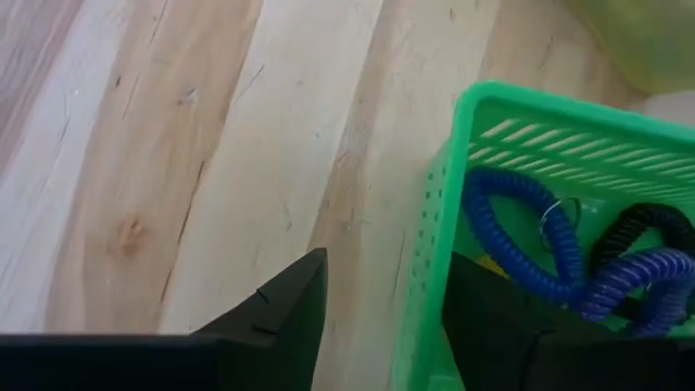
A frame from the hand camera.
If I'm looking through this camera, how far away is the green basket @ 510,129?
4.0 in.

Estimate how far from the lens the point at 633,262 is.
5.0 in.

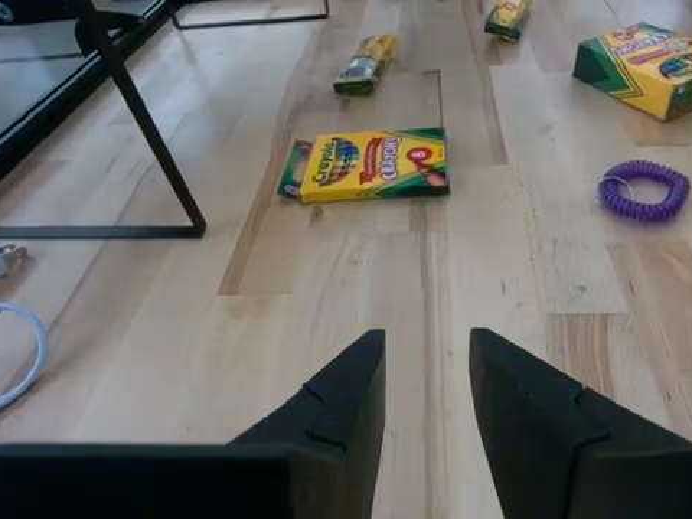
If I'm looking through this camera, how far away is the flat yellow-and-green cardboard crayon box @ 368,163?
12.7 in.

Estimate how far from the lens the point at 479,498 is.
6.8 in.

